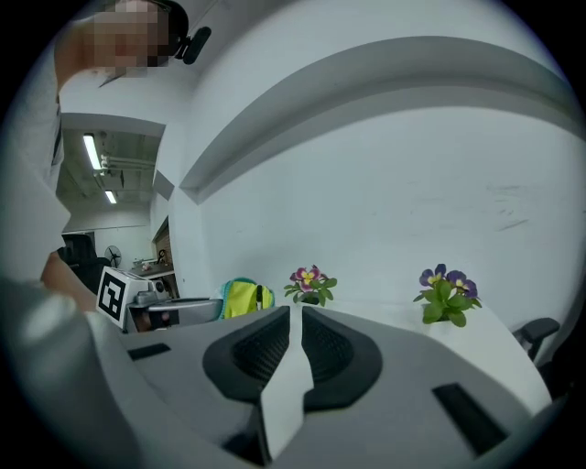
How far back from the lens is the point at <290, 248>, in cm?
~52.7 cm
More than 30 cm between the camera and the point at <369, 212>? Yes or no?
Yes
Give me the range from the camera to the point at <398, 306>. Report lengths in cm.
~31.6 cm
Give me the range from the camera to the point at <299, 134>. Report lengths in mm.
~456 mm
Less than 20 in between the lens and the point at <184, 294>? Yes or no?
No
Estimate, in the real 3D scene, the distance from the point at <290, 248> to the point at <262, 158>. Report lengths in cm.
~42.6 cm
